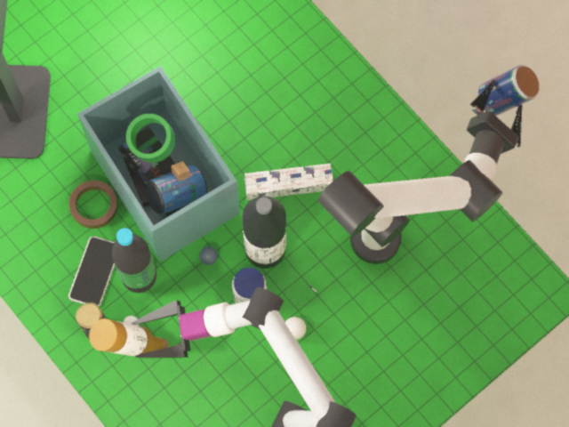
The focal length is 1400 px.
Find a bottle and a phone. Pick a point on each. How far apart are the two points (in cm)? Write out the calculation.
Bottle: pixel (264, 231), depth ≈ 278.2 cm
Phone: pixel (93, 272), depth ≈ 300.2 cm
Difference in the image plane ≈ 37.9 cm
Depth difference = 300.2 − 278.2 = 22.0 cm
Distance = √(difference in the image plane² + depth difference²) = √(37.9² + 22.0²) = 43.8 cm
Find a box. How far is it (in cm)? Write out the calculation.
Pixel: (288, 181)
Edges: (245, 186), (332, 176)
Apparent size = √((332 − 245)² + (186 − 176)²) = 88 px
True size ≈ 18.8 cm
Distance from the camera = focal length × true size ÷ apparent size = 1400 × 18.8 ÷ 88 = 299.1 cm
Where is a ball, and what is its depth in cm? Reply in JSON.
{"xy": [208, 255], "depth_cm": 298.3}
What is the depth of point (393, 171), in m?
3.083
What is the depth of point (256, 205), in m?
2.732
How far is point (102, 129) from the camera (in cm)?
300.7
